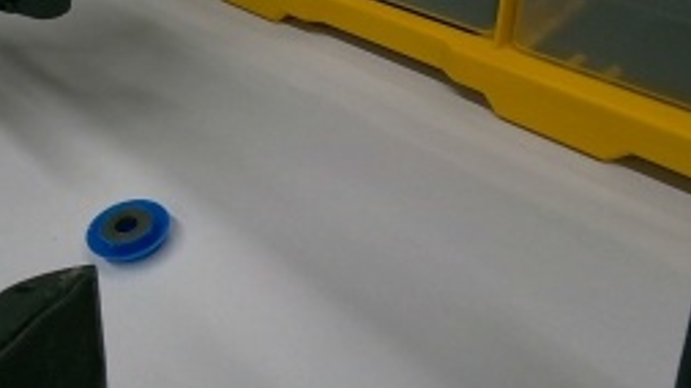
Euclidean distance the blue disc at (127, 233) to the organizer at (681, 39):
205 millimeters
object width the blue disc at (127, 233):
28 millimeters
